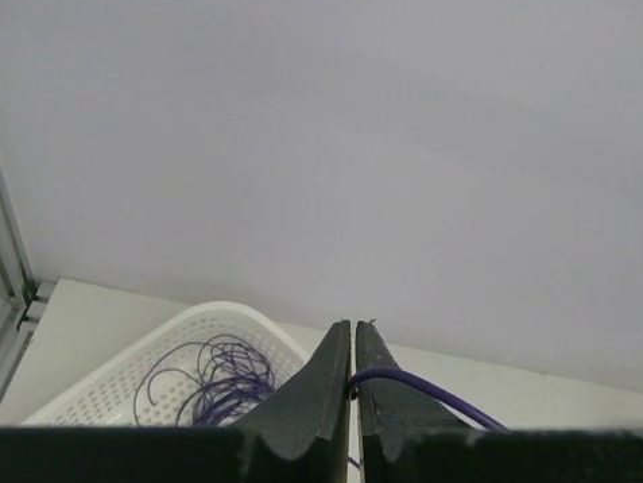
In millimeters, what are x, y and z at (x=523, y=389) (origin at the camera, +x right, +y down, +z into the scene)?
(303, 221, 762)

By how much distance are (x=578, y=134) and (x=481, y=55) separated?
0.403 feet

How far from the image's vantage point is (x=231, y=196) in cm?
55.8

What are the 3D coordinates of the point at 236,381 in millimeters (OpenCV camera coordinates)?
(-104, 171, 648)

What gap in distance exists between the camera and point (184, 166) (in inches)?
20.97

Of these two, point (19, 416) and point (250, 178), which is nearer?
point (250, 178)

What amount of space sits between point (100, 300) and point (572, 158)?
0.573 meters

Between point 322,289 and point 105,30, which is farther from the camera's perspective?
point 322,289

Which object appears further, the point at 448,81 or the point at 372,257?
the point at 372,257

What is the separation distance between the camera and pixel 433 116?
0.463 m

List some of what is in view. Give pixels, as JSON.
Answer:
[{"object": "separate purple strand", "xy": [432, 390]}]

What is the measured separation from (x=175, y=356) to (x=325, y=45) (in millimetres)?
396

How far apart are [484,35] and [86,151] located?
0.378 m

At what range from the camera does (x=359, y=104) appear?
0.460 meters

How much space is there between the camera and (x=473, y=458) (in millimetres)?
31

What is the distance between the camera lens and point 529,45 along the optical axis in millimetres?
408

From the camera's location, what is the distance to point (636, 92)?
1.403ft

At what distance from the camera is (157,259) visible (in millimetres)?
650
